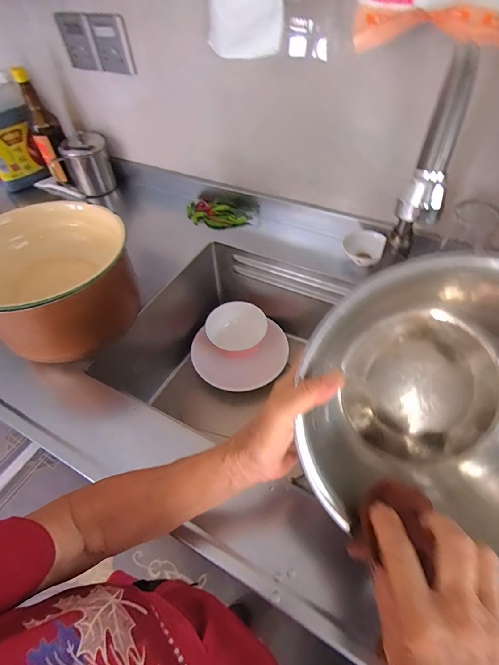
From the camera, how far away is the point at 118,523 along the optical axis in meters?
0.304

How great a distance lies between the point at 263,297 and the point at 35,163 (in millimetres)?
647

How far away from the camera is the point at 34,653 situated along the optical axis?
0.668 ft

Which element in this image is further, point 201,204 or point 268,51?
point 201,204

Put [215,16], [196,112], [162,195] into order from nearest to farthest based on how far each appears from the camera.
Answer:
[215,16] → [162,195] → [196,112]

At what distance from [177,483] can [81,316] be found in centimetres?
28.3

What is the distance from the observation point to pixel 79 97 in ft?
2.736

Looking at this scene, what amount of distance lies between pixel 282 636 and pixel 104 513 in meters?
0.975

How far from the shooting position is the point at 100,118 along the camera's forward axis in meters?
0.976

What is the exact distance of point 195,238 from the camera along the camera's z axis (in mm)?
749

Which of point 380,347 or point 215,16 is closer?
point 380,347

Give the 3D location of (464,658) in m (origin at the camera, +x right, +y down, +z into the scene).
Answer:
(0.121, 0.184, 0.193)

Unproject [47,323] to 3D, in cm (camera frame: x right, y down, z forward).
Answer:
(-26.6, -1.1, 45.1)

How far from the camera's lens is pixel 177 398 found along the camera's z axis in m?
0.743

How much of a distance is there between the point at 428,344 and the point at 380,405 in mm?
78

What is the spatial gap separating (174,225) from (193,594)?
679mm

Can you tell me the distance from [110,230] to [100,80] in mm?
584

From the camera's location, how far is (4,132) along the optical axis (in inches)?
31.42

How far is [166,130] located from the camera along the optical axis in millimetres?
1247

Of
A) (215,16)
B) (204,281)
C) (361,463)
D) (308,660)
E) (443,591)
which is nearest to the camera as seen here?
(443,591)

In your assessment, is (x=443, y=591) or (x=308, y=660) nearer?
(x=443, y=591)

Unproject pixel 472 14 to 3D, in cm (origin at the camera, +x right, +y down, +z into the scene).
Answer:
(23.0, -32.8, 35.3)

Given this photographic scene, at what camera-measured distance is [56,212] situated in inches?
21.37
